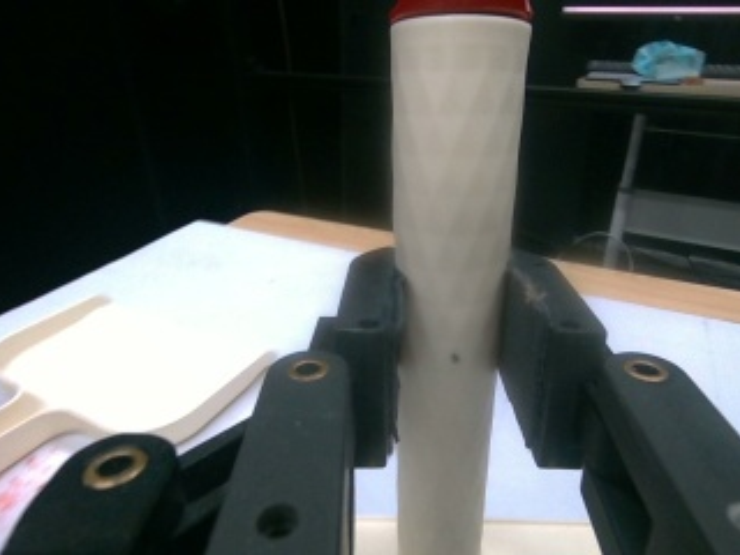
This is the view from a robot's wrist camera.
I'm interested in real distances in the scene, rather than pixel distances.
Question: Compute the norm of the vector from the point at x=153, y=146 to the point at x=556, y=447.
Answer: ~144.4 cm

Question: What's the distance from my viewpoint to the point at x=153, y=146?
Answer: ~134.6 cm

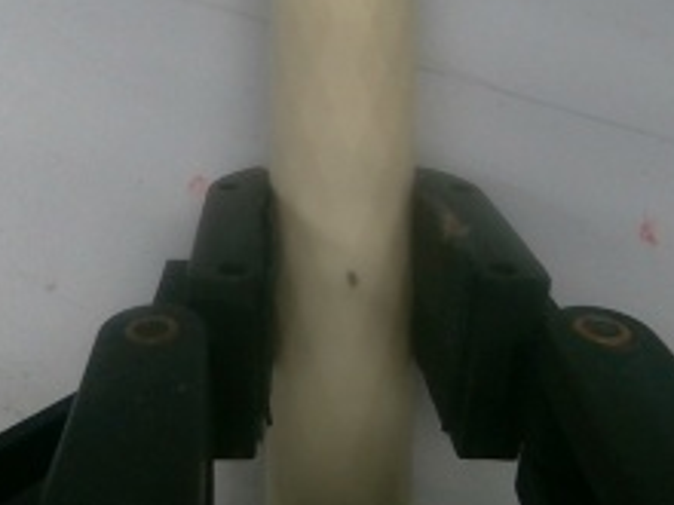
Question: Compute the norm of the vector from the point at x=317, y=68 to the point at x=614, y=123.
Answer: ~6.3 cm

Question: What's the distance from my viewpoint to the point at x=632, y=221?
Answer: ~12.0 cm

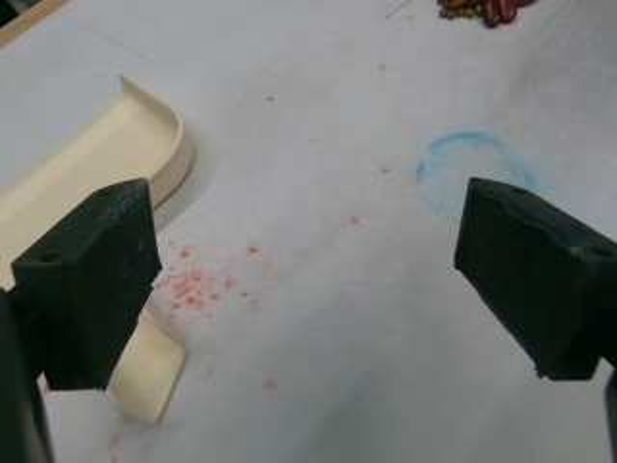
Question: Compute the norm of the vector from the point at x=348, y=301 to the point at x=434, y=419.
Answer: ~4.9 cm

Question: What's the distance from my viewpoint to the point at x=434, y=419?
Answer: ~13.5 cm

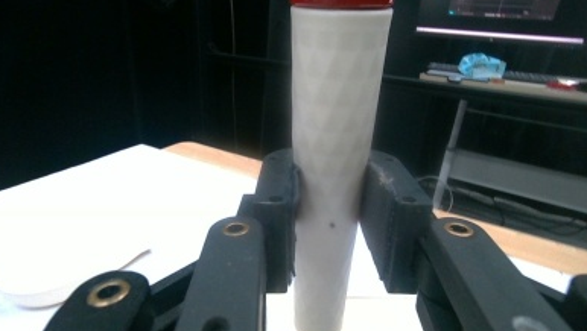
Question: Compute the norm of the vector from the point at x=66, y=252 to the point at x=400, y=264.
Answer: ~33.4 cm

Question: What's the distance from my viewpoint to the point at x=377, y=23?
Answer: ~7.7 cm

